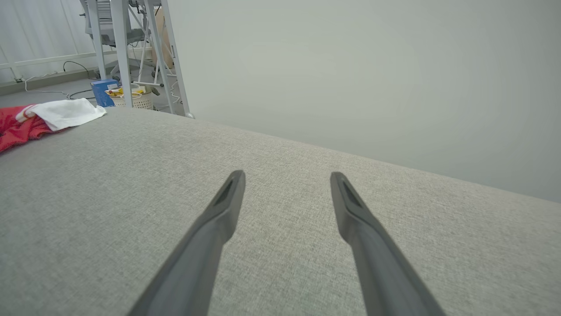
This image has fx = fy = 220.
> How far off is pixel [58, 143] from whoever took this picture in centimeters?
About 29 centimeters
> Of pixel [467, 217] and pixel [51, 84], which one is farther from the camera?
Pixel [51, 84]
> I'd like the distance from the camera to pixel [280, 184]. (Unit: centimeters)
About 21 centimeters
> Depth reading at pixel [433, 121] in centimeters?
About 41 centimeters
> Need depth of pixel [154, 163] from the camera. (Unit: centimeters)
About 24 centimeters
> the depth at pixel [133, 102] in centimeters?
About 127 centimeters
> What is the true 3D distance from pixel [467, 217] to pixel [133, 102] in centimeters?
About 155 centimeters
